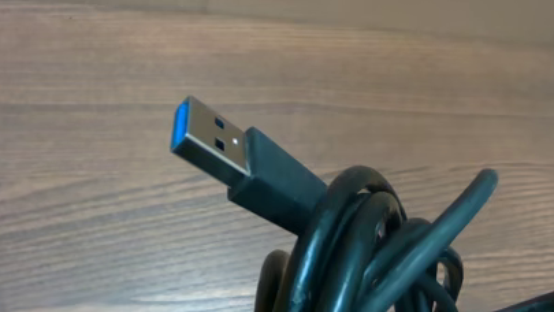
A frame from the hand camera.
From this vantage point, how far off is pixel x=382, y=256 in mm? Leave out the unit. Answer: 91
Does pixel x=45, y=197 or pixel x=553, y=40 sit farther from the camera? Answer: pixel x=553, y=40
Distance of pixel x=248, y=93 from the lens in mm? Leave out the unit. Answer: 535
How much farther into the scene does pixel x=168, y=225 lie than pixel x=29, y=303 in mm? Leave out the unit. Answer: 66
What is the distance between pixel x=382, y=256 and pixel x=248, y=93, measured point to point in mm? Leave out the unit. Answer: 457
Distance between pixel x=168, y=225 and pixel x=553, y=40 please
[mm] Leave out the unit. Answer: 760
